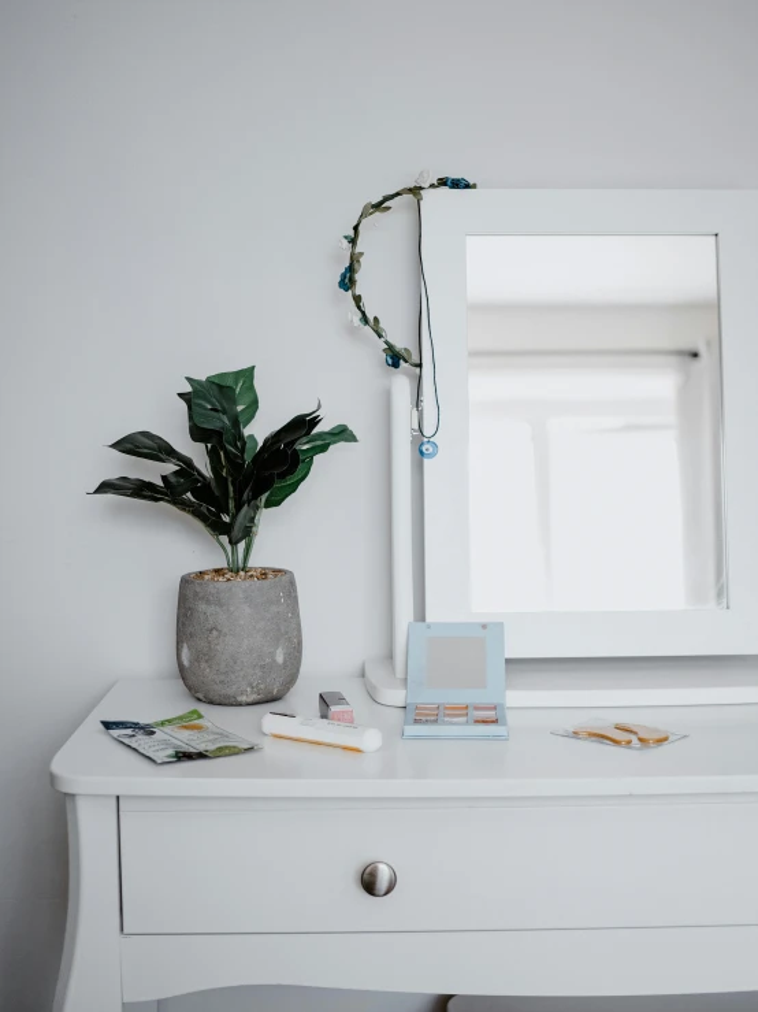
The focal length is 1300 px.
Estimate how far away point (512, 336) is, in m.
1.39
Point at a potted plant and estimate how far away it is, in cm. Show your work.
Location: (231, 511)
Endpoints: (223, 374), (240, 703)
Size in the image = √((240 - 223)² + (703 - 374)²) = 329 px
Real size ≈ 32.4 cm
Depth = focal length · real size / size in the image = 1300 · 32.4 / 329 = 128.0 cm
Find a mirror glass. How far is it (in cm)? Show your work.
Location: (595, 422)
Endpoints: (590, 236), (598, 608)
Size in the image = √((598 - 590)² + (608 - 236)²) = 372 px
Real size ≈ 39.8 cm
Depth = focal length · real size / size in the image = 1300 · 39.8 / 372 = 139.1 cm
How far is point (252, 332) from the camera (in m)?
1.44
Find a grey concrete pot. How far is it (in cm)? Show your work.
Location: (238, 638)
Endpoints: (230, 705), (246, 579)
Size in the image = √((246 - 230)² + (705 - 579)²) = 127 px
Real size ≈ 12.5 cm
Depth = focal length · real size / size in the image = 1300 · 12.5 / 127 = 128.0 cm
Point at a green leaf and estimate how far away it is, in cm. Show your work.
Location: (162, 497)
Endpoints: (100, 482), (227, 523)
Size in the image = √((227 - 100)² + (523 - 482)²) = 133 px
Real size ≈ 13.4 cm
Depth = focal length · real size / size in the image = 1300 · 13.4 / 133 = 131.0 cm
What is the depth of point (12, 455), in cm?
142.4
